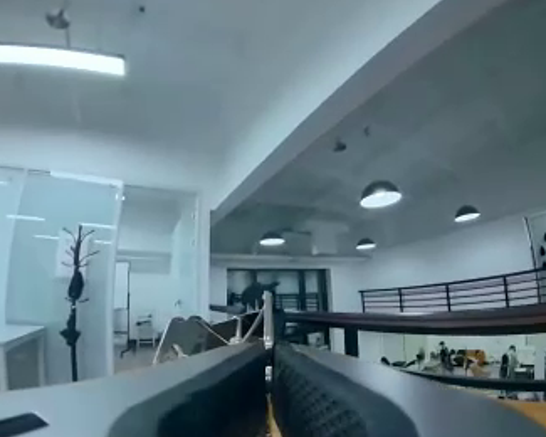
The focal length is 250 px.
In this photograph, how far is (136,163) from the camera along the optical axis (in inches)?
120.15

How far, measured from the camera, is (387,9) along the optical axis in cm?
107.2

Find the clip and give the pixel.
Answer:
(266, 432)

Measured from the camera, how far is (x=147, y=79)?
293.9 cm

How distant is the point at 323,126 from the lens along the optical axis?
1.728m

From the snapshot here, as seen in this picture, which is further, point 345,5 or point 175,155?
point 175,155

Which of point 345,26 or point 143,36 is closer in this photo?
point 345,26

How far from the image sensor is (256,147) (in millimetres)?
2367

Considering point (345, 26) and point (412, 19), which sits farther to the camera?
point (345, 26)

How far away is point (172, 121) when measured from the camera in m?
3.379

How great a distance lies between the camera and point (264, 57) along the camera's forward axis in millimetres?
2517

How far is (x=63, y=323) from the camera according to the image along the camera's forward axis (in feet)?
7.202

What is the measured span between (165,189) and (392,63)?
2.872 meters

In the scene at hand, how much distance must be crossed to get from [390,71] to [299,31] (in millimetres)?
1132

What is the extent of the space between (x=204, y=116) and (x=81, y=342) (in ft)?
11.025

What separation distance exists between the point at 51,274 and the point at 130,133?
2010mm

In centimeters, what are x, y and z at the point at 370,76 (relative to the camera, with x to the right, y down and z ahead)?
(54.4, -79.5, 127.4)

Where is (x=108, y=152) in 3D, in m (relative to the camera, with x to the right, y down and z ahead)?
(-2.115, -0.857, 2.906)
